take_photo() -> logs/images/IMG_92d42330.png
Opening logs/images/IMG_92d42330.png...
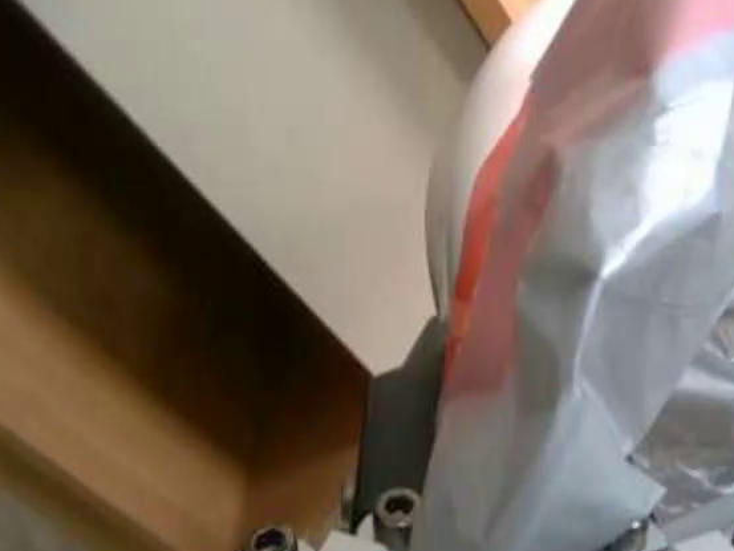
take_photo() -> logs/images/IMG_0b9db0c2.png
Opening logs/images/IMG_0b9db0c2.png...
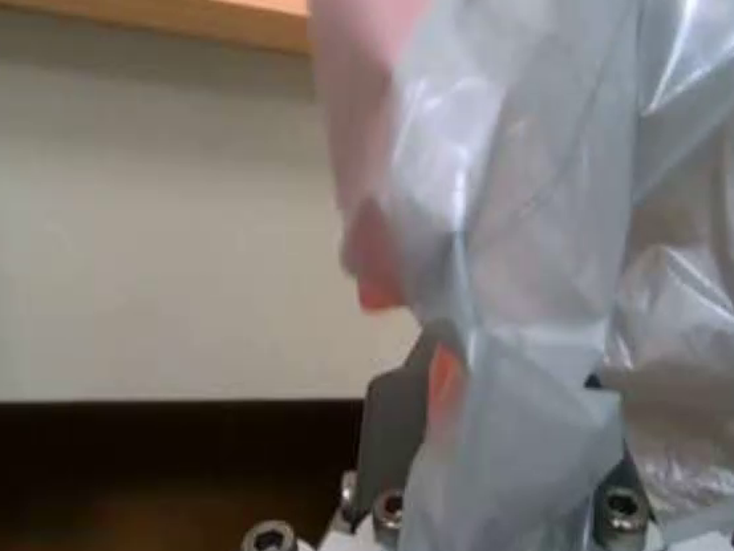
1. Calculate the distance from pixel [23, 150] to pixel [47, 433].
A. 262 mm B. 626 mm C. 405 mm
C
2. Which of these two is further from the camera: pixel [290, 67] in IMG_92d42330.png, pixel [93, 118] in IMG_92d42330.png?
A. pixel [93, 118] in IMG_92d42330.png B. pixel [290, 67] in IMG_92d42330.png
A
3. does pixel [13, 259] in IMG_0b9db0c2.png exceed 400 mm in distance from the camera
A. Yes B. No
B
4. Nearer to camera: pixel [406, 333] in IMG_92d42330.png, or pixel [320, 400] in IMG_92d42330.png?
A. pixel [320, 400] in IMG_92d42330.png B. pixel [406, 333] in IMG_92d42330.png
B
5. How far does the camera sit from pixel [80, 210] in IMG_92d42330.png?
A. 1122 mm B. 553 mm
B
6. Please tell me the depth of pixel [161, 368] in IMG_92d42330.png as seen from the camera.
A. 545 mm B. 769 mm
A
